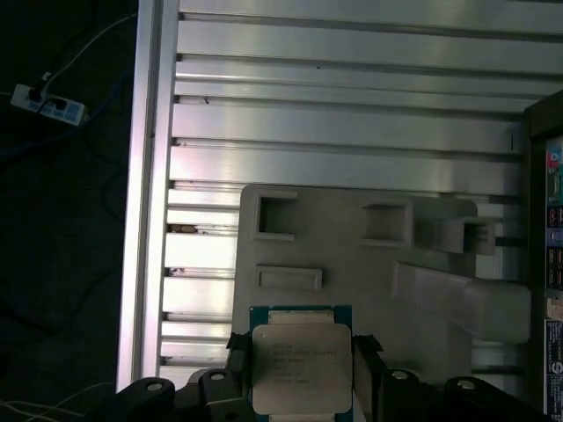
> From this vantage point, how far off is the surface at [86, 355]?
[A] 110.9 centimeters
[B] 65.2 centimeters
A
> From where this photo was taken, how far away is the surface at [244, 341]?
[A] 13.9 centimeters
[B] 6.7 centimeters
[C] 1.6 centimeters
[D] 3.2 centimeters
A
> Using depth, how far is the surface at [205, 264] from the surface at [86, 355]?
[A] 736.3 centimeters
[B] 385.0 centimeters
[C] 105.3 centimeters
[D] 201.3 centimeters
C
